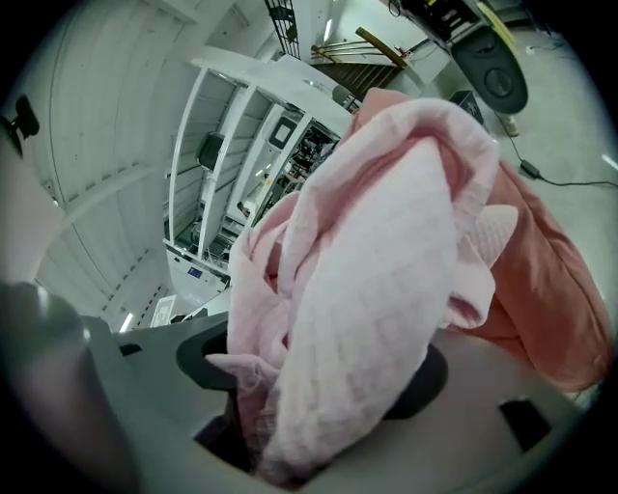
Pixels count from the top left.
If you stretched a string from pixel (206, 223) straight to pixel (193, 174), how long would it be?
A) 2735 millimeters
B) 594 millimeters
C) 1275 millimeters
B

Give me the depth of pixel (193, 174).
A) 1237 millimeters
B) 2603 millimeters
A

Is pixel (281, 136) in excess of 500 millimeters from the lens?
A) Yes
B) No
A

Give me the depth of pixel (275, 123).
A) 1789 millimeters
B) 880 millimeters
B

